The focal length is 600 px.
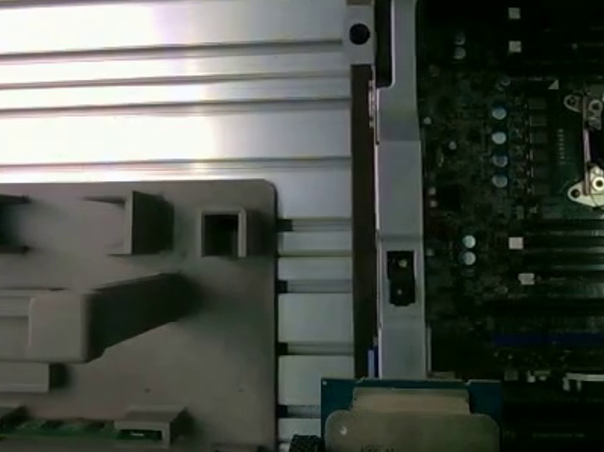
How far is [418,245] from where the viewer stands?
0.22m

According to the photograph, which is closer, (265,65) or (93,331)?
(93,331)

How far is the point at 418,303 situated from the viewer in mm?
218

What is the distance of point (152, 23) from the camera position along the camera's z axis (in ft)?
1.32

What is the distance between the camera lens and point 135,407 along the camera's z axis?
0.39 meters

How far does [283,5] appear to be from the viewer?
0.39m

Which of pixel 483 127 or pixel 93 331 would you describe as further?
pixel 483 127

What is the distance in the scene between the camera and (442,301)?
1.189 ft

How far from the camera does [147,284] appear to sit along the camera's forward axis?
0.34 m

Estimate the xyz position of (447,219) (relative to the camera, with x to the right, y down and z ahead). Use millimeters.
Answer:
(88, -4, 361)

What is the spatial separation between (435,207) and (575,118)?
0.10 m

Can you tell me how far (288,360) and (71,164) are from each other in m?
0.20

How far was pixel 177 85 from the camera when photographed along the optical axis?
1.301ft

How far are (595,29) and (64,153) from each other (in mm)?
350

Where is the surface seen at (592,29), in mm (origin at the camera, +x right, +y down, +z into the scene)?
(174, -118, 345)

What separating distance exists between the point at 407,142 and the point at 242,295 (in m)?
0.20

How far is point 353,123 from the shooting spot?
36.7cm

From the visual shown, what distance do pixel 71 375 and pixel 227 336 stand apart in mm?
104

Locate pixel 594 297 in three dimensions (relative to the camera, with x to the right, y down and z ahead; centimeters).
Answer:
(16.9, 4.1, 34.4)

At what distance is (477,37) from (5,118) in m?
0.32
